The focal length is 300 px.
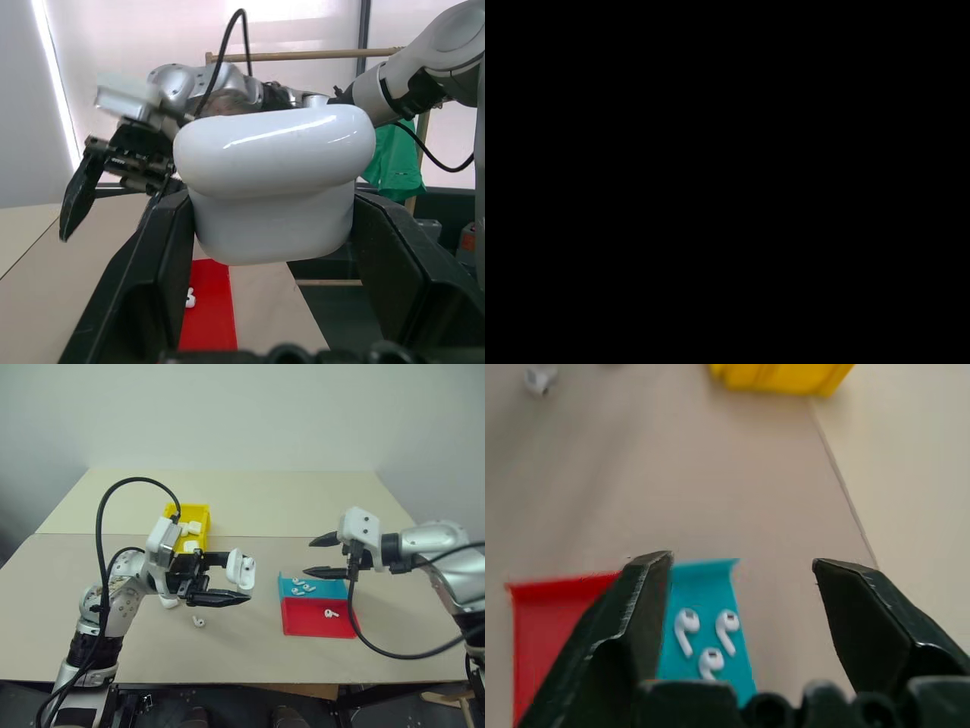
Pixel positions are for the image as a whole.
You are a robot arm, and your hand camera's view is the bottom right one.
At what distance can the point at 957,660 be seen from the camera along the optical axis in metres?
0.056

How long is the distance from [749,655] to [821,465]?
208 millimetres

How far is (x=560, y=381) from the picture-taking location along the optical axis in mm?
248

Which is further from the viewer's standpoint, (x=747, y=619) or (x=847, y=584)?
(x=747, y=619)

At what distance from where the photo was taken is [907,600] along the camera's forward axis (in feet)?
0.219

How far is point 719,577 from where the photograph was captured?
21.7 cm

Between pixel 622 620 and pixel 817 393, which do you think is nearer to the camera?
pixel 622 620

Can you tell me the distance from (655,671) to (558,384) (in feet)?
0.877

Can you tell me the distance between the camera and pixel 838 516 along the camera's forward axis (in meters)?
0.291

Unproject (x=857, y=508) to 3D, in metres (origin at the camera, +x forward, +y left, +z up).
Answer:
(0.303, -0.135, 0.036)

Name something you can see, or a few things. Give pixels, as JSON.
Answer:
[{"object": "tray", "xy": [546, 614]}]

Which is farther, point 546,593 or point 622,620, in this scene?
point 546,593

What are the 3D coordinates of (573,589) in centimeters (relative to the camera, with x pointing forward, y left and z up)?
(17.7, 9.0, -2.8)

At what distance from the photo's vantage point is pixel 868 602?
7.0cm

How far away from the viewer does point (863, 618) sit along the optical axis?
71 millimetres

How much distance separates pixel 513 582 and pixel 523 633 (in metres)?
0.033

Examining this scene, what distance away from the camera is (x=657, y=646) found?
7.6 cm

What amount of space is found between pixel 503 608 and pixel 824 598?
0.182 metres
